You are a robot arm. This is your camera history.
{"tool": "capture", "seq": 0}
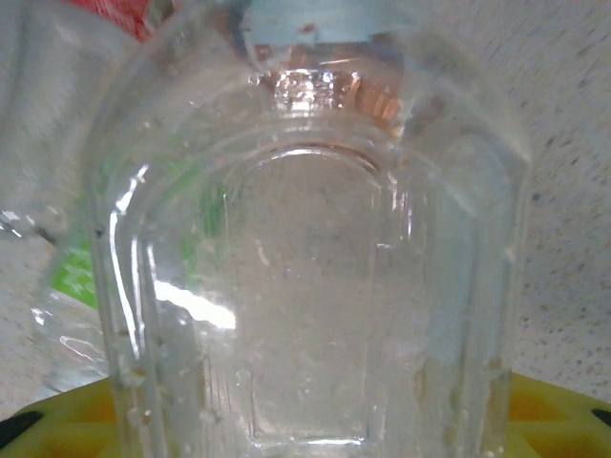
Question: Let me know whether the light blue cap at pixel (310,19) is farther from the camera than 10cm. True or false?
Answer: True

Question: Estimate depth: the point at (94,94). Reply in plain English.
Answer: Somewhere near 23.6cm.

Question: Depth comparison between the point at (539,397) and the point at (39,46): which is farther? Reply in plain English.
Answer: The point at (39,46), I'd say.

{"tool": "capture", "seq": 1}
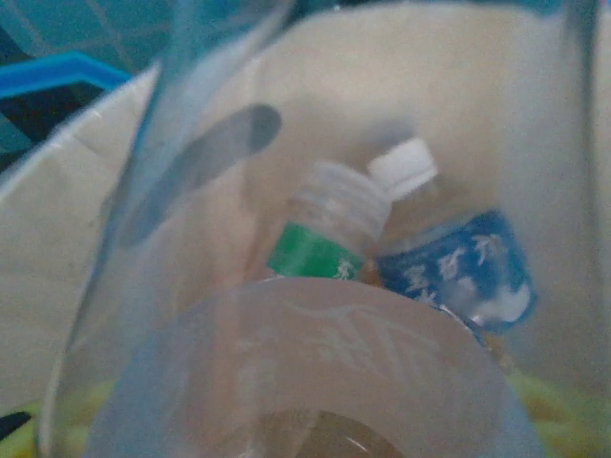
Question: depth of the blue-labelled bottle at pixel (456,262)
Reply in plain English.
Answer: Depth: 15.5cm.

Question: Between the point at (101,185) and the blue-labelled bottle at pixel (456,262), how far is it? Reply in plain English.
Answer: About 14.0cm apart.

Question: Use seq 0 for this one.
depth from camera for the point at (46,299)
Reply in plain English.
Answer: Around 22.5cm.

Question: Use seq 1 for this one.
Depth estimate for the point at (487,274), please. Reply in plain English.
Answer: Estimated at 15.4cm.

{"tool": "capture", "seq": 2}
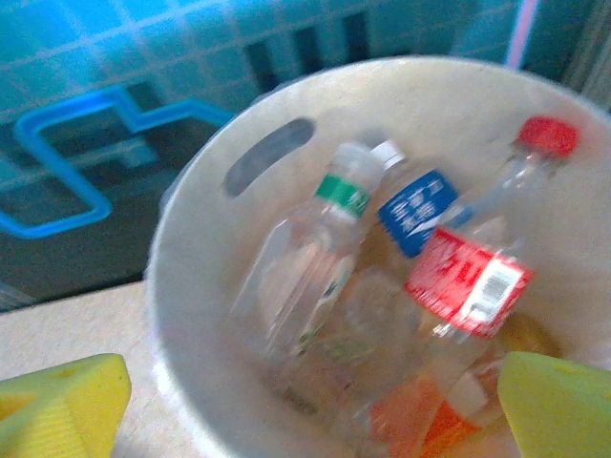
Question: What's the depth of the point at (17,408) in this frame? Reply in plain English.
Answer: I'd estimate 6.7cm.

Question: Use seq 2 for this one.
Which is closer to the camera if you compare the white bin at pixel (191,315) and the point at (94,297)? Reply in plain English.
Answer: Looks like the white bin at pixel (191,315).

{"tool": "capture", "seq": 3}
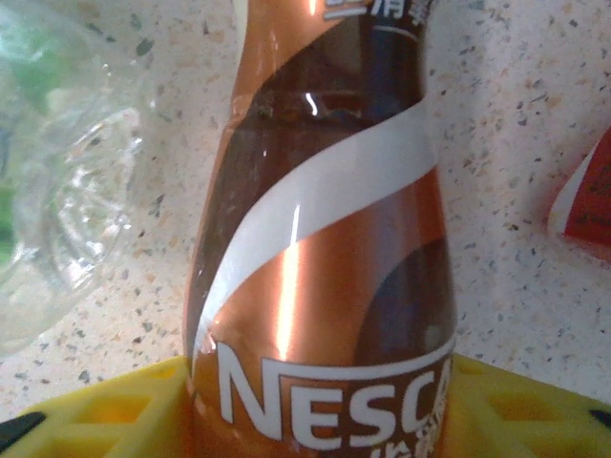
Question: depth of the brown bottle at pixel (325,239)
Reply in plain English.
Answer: Depth: 5.6cm.

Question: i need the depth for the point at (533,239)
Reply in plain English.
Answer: I'd estimate 11.3cm.

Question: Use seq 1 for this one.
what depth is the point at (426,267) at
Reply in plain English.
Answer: Its depth is about 16.0cm.

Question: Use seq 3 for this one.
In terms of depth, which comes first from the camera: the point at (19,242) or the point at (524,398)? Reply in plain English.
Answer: The point at (524,398) is in front.

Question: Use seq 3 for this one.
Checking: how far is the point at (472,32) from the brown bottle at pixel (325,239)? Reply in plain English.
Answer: Somewhere around 7.9cm.

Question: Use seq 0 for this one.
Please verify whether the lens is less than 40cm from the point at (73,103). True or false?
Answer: True

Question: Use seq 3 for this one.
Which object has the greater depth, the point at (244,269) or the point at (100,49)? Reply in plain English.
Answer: It's the point at (100,49).

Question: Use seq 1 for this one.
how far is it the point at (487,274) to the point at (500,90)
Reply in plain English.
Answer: I'd say 7.5cm.

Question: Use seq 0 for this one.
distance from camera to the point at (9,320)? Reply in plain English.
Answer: 22.7cm or so.

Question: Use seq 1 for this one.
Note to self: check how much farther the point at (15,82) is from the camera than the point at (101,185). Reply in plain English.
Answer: 8.2cm farther.

